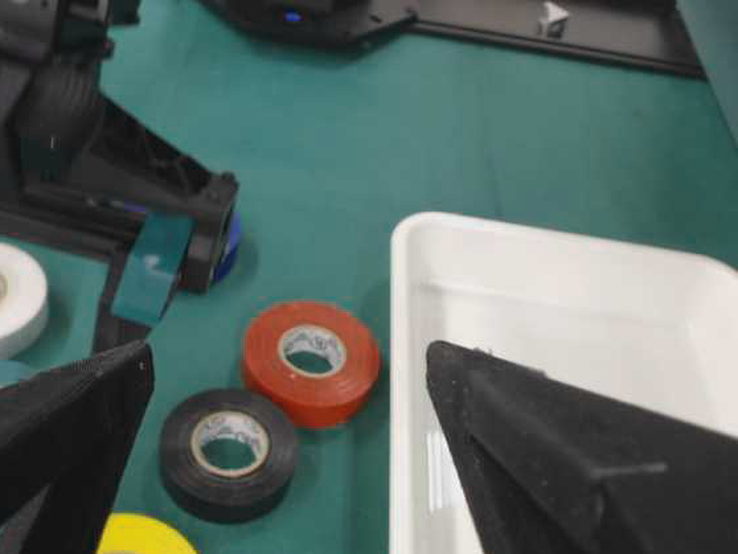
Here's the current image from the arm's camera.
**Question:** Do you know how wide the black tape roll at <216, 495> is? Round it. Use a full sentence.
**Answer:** The real width of the black tape roll at <216, 495> is roughly 6 cm.

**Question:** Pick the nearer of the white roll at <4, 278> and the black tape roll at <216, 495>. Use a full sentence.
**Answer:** Of the two, the white roll at <4, 278> and the black tape roll at <216, 495>, the one nearest the camera is the black tape roll.

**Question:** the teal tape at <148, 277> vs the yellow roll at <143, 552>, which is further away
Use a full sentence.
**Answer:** Of the pair the teal tape at <148, 277> and the yellow roll at <143, 552>, the one farther out is the yellow roll.

